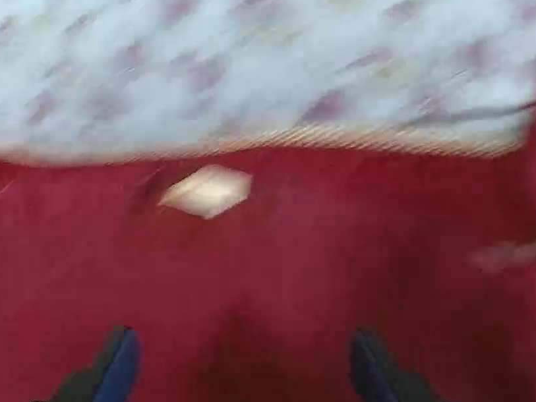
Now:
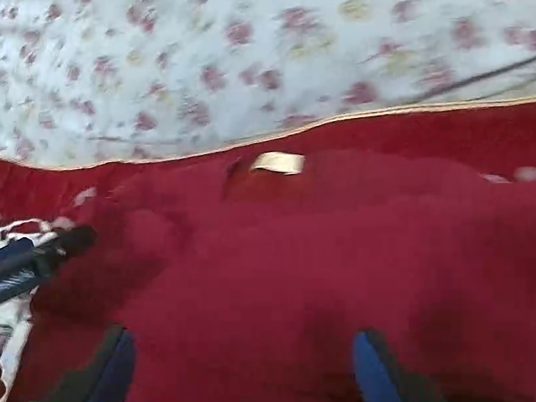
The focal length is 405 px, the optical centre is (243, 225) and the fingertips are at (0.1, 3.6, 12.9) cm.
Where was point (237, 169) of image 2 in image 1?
[147, 187]
